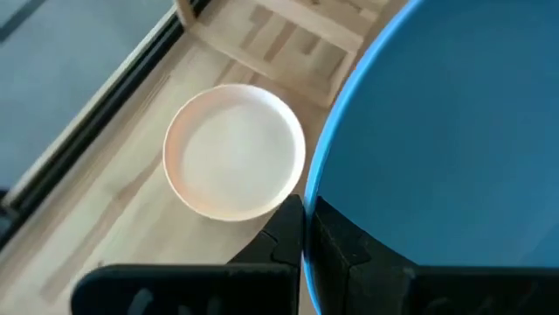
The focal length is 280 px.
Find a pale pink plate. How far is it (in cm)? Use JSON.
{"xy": [234, 150], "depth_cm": 39.1}
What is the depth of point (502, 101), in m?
0.121
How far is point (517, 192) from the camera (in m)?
0.142
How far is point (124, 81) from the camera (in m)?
0.393
